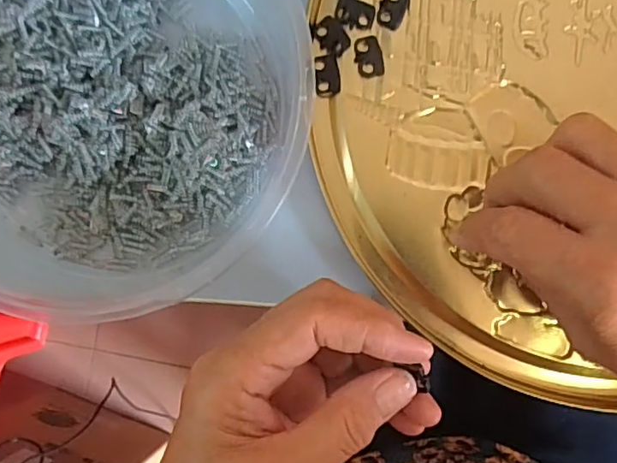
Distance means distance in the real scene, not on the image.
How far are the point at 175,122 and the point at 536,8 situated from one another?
17.6 cm

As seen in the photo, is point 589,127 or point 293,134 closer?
point 589,127

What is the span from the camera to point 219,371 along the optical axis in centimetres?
20.7

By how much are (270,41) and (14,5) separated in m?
0.12

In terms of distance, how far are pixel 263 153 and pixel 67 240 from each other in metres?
0.10

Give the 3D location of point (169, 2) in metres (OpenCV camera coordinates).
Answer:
(-0.065, -0.108, 0.283)

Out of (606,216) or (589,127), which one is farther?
(589,127)

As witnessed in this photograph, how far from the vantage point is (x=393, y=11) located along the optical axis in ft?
0.91

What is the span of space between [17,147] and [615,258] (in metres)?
0.26

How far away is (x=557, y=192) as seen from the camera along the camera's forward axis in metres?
0.21

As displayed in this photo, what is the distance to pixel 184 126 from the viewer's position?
261 millimetres

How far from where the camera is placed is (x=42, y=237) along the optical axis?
0.28 metres

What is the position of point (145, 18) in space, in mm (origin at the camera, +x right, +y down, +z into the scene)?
(-76, -100, 283)

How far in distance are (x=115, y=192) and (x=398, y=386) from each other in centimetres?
15.7

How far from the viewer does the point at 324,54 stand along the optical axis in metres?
0.28

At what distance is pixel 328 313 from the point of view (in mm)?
209

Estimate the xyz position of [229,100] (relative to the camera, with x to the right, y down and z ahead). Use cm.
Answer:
(-3.6, -6.0, 27.4)

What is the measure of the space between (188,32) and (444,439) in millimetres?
278

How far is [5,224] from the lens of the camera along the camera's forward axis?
282 millimetres

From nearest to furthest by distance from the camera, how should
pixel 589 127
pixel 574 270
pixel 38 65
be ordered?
pixel 574 270 < pixel 589 127 < pixel 38 65

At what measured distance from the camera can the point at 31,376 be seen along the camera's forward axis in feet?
3.11

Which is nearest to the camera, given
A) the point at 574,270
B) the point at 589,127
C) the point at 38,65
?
the point at 574,270

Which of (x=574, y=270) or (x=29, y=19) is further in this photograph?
(x=29, y=19)
